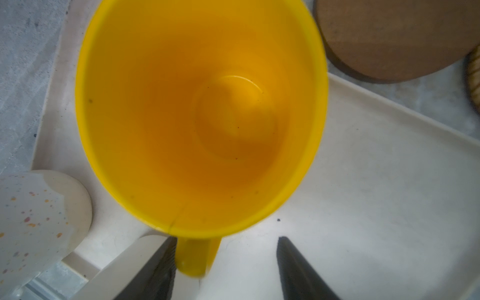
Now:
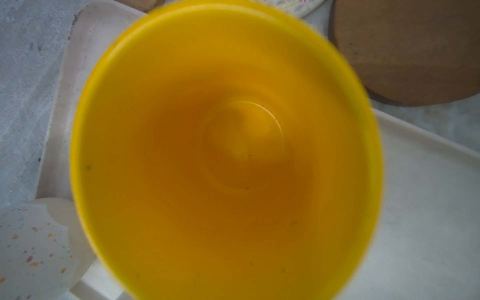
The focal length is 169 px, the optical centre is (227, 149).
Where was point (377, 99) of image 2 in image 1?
[355, 76]
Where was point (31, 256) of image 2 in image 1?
[28, 217]
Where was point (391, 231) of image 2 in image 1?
[365, 197]
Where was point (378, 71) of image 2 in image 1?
[355, 49]
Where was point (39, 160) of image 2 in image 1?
[34, 135]
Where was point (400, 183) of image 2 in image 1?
[373, 153]
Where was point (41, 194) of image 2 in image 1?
[37, 166]
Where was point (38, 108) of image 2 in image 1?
[34, 83]
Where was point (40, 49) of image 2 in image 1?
[37, 25]
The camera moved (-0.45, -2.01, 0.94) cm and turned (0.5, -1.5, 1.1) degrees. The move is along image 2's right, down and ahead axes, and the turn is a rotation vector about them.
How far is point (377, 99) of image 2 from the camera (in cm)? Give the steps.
In image 1: (355, 76)
Lens distortion: small
With the camera's turn undone = (355, 76) rotated by (-0.5, 1.5, -1.1) degrees = (360, 74)
Shift in y = 74 - 99 = -25 px
Pixels from centre = 74 - 149 = -75 px
Depth = (focal length · move down - pixels from centre · move ahead) / shift = (169 · (-2.01) - (-75) · 0.94) / (-25) = (-339.69 - (-70.5)) / (-25) = -269.19 / (-25) = 10.8 cm
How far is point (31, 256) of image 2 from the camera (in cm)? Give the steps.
In image 1: (28, 217)
Lens distortion: small, but non-square pixels can throw off triangulation
Estimated depth ≈ 12.1 cm
